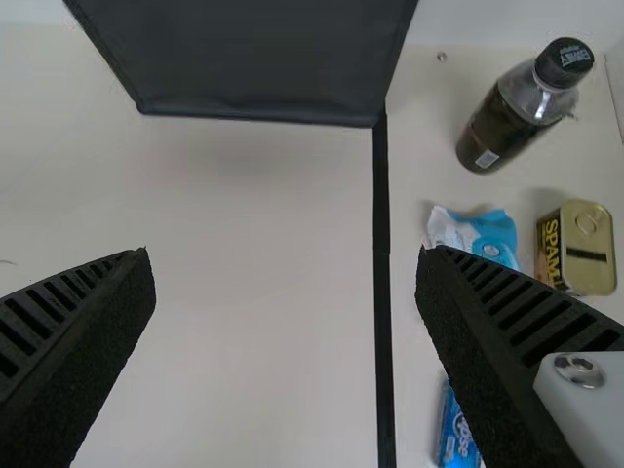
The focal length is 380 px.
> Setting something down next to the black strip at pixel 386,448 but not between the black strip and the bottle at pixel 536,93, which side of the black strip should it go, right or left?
Left
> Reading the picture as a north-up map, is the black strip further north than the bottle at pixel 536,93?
No
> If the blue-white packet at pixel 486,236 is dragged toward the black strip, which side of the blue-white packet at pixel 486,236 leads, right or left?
Left
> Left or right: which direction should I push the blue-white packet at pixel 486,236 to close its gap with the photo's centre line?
Left
